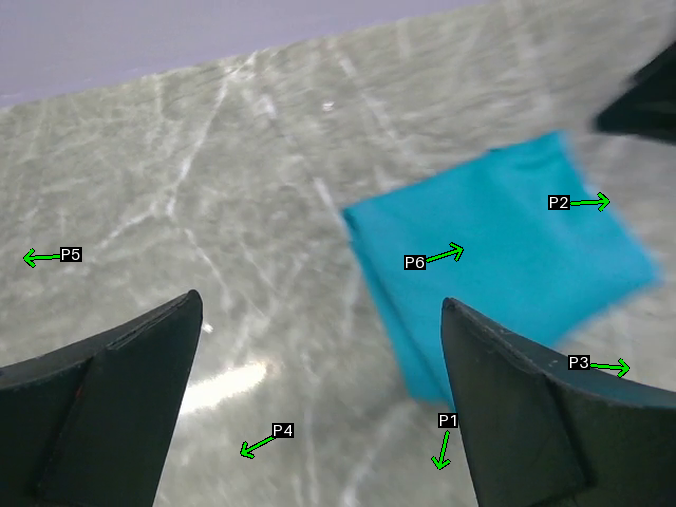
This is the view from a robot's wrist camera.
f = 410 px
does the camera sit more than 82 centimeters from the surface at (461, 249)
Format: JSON {"result": false}
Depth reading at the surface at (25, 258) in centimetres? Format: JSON {"result_cm": 35.7}
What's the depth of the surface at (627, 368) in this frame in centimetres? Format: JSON {"result_cm": 37.5}
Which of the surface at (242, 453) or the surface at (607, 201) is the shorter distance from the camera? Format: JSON {"result": "surface at (242, 453)"}
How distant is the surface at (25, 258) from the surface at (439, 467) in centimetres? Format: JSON {"result_cm": 39.5}
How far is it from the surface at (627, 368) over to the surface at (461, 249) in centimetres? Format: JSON {"result_cm": 19.0}
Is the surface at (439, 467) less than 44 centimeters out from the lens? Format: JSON {"result": true}
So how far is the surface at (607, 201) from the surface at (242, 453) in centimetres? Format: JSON {"result_cm": 42.9}
